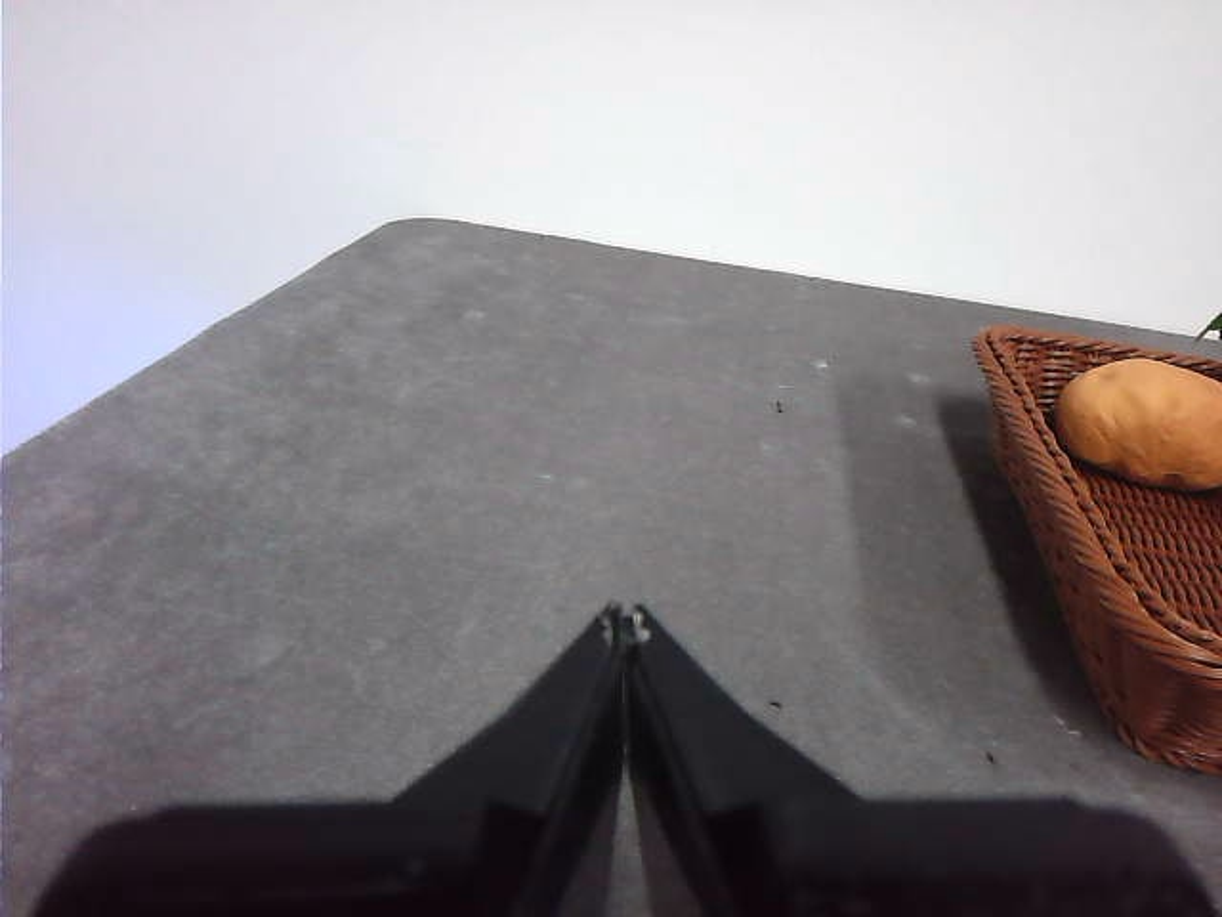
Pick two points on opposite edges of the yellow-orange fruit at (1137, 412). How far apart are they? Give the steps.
True size ~ 6.3 cm
Endpoints: (1137, 358), (1137, 480)
Size in pixels = 480 - 358 = 122 px
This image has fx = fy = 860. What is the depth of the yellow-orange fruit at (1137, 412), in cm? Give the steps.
Distance from the camera = focal length * true size / size in pixels = 860 * 6.3 / 122 = 44.4 cm
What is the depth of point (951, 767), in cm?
28.5
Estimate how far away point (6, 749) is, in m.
0.246
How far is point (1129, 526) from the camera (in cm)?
41.2
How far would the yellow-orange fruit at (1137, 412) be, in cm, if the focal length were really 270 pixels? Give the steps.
Distance from the camera = focal length * true size / size in pixels = 270 * 6.3 / 122 = 13.9 cm
